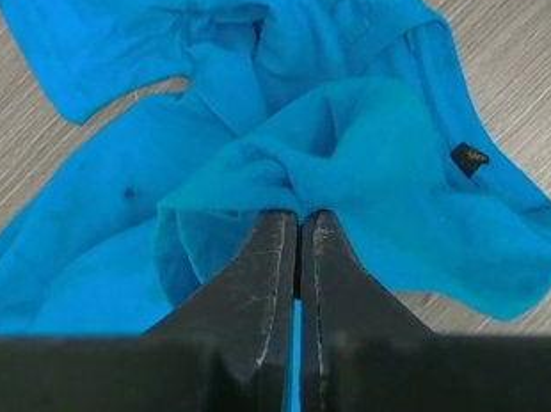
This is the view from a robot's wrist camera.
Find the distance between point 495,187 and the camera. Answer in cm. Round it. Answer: 37
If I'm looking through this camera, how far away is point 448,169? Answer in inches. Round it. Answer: 15
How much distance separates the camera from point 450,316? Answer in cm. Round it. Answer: 39
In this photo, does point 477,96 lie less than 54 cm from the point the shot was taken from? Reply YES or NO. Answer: YES
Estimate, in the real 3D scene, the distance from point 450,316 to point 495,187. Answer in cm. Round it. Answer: 8
